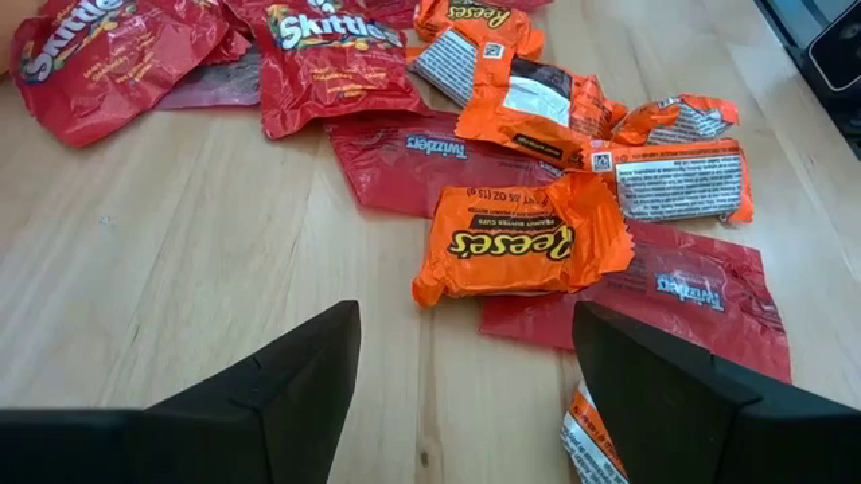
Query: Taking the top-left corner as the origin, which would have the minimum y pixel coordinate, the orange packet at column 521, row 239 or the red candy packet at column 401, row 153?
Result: The red candy packet
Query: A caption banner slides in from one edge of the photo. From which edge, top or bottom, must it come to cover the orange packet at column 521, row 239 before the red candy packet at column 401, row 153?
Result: Bottom
